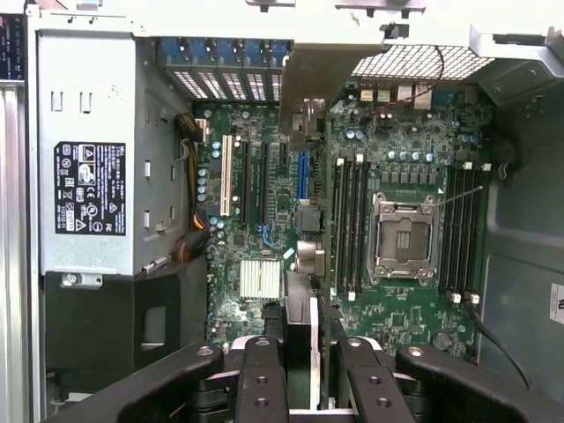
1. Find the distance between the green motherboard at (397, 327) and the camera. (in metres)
Looks like 0.39m.
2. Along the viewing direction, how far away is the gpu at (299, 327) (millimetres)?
Its depth is about 116mm.
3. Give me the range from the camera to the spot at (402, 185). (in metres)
Roughly 0.38m.
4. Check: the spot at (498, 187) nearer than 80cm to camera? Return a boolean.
true
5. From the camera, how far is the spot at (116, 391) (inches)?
Roughly 3in from the viewpoint.
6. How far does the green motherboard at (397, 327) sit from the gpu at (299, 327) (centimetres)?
Approximately 32cm.
